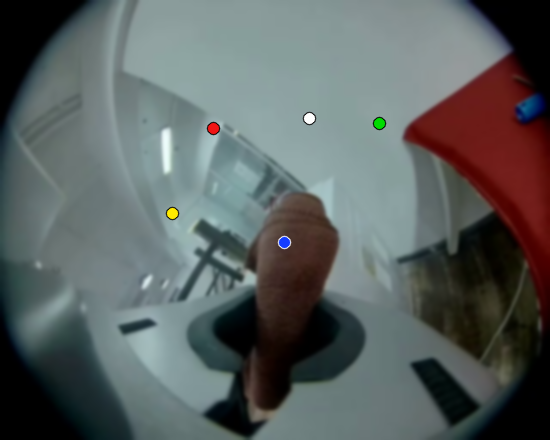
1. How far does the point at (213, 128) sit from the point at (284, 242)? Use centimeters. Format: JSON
{"answer_cm": 321}
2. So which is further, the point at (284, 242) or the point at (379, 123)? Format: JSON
{"answer": "point at (379, 123)"}
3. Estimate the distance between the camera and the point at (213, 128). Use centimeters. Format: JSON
{"answer_cm": 223}
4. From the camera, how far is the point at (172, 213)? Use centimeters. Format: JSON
{"answer_cm": 338}
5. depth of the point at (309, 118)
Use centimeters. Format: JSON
{"answer_cm": 33}
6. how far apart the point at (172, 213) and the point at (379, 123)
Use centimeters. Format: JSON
{"answer_cm": 470}
